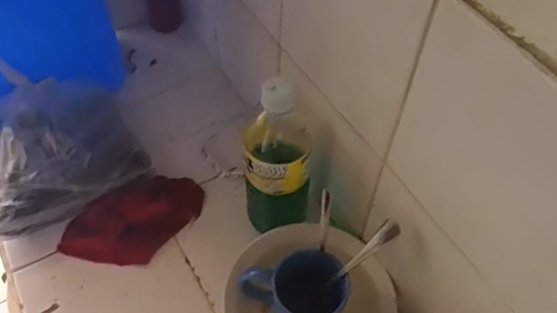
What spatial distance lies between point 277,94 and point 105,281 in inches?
13.32

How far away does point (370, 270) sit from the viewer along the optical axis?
22.65 inches

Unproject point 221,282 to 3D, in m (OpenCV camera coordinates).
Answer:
(-0.071, 0.158, 0.623)

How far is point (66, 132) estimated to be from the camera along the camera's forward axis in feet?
2.202

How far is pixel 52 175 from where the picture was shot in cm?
62.2

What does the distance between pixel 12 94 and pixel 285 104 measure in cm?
41.9

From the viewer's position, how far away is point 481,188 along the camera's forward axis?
557 millimetres

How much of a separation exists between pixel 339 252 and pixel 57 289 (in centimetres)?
35.0

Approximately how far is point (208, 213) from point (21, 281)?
0.247 meters

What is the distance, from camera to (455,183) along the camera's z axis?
0.570 m

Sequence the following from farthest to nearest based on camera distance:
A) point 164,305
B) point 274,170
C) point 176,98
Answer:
point 176,98 > point 164,305 > point 274,170

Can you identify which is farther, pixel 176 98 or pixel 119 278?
pixel 176 98

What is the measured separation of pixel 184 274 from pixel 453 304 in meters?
0.325

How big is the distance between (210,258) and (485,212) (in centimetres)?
33.8

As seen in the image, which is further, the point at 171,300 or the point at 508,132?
the point at 171,300

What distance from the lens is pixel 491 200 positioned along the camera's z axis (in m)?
0.552

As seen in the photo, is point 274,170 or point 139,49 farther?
point 139,49

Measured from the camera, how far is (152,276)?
63.2 centimetres

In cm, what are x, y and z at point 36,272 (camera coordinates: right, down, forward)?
(-30.7, 14.7, 63.2)

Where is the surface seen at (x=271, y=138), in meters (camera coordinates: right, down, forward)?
(-0.008, -0.019, 0.525)

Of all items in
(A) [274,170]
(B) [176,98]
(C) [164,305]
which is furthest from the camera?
(B) [176,98]

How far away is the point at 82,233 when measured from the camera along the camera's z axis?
2.095 feet

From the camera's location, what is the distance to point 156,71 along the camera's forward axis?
85.6 cm
